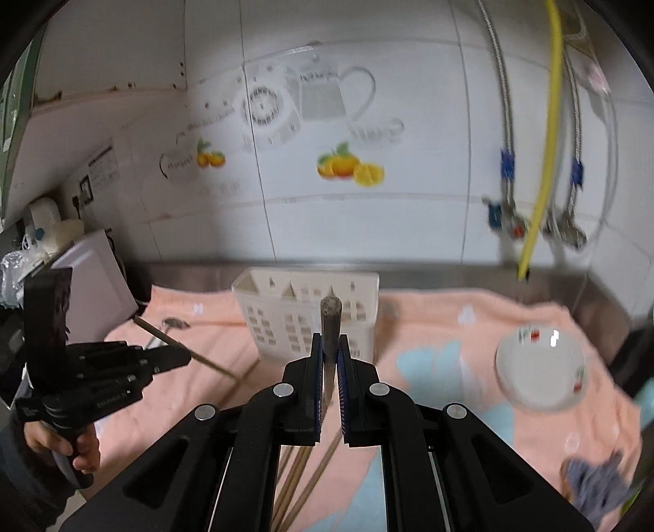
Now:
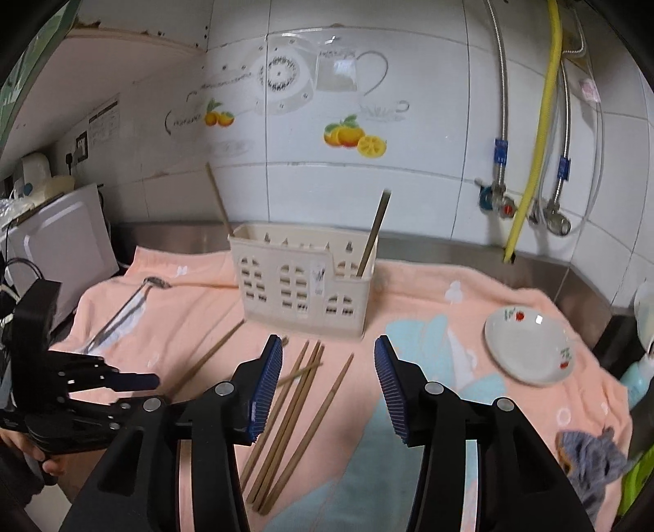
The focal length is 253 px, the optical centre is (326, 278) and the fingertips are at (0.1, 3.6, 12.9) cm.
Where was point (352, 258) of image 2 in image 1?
[356, 296]
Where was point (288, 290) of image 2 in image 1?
[294, 336]
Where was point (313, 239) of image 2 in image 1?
[316, 282]
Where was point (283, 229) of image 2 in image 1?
[285, 275]
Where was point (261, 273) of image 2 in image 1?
[268, 321]
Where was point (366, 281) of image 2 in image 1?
[369, 325]
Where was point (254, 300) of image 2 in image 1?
[265, 344]
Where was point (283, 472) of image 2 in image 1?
[293, 508]
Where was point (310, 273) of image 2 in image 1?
[312, 321]
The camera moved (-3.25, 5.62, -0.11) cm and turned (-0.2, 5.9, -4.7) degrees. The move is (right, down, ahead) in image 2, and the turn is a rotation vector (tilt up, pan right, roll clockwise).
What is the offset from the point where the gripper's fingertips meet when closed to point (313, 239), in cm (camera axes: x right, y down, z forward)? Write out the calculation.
In image 1: (316, 282)
Lens distortion: small
With the camera's turn undone = (316, 282) rotated by (0.2, -5.9, 4.7) degrees = (289, 279)
Disparity in y = 279 - 239 = 40 px
Pixels from centre = 279 - 278 = 1 px
Depth = (focal length · move down - pixels from centre · move ahead) / disparity = (253 · 5.62 - 1 · (-0.11)) / 40 = (1421.86 - (-0.11)) / 40 = 1421.97 / 40 = 35.5 cm
Right of the camera = (x - centre x) · depth / focal length = (313 - 326) · 35.5 / 253 = -1.8 cm
Down from the camera = (y - centre y) · depth / focal length = (239 - 278) · 35.5 / 253 = -5.5 cm
Offset = (right, down, depth) - fingertips = (-1.8, -5.5, 35.5) - (0.1, 3.6, 12.9) = (-1.9, -9.1, 22.6) cm
Between the fingers? no
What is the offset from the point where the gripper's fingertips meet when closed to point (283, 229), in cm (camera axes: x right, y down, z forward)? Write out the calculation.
In image 1: (285, 275)
Lens distortion: small
With the camera's turn undone = (285, 275) rotated by (0.2, -5.9, 4.7) degrees = (258, 270)
Disparity in y = 270 - 229 = 41 px
Pixels from centre = 270 - 278 = -8 px
Depth = (focal length · move down - pixels from centre · move ahead) / disparity = (253 · 5.62 - (-8) · (-0.11)) / 41 = (1421.86 - 0.88) / 41 = 1420.98 / 41 = 34.7 cm
Right of the camera ≈ -6.0 cm
Down from the camera ≈ -6.8 cm
Offset = (right, down, depth) - fingertips = (-6.0, -6.8, 34.7) - (0.1, 3.6, 12.9) = (-6.1, -10.4, 21.8) cm
Between the fingers? no
